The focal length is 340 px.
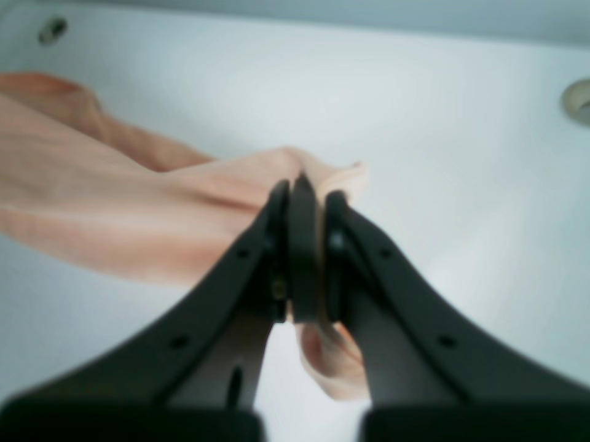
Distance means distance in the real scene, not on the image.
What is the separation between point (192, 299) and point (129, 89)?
1.958ft

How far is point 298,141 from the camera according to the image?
0.443m

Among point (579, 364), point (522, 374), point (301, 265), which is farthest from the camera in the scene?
point (579, 364)

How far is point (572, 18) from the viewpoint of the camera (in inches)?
15.70

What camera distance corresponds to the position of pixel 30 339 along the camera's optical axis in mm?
432

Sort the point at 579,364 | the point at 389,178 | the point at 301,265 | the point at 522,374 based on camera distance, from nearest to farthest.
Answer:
the point at 522,374, the point at 301,265, the point at 579,364, the point at 389,178

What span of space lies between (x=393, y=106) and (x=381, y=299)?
40.8 cm

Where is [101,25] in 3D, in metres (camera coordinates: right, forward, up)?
(-0.363, 0.654, 0.369)

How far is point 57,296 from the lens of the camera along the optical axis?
445mm

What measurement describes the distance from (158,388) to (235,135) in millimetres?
452

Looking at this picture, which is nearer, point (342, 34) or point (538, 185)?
point (538, 185)

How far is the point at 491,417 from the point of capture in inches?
1.40

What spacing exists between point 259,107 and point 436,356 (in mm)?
472

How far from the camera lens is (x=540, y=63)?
39.7 centimetres

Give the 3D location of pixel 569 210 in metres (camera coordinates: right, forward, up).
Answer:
(0.284, 0.330, 0.011)

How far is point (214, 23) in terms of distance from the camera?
0.579 metres

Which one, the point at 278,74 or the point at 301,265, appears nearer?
the point at 301,265

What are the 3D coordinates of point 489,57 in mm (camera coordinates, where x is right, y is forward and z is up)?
(251, 419, 212)

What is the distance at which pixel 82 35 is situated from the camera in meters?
0.654

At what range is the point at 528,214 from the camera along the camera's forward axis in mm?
339

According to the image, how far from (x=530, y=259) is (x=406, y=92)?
0.251 m

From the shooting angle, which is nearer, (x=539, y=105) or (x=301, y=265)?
(x=301, y=265)

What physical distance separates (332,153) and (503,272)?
234mm
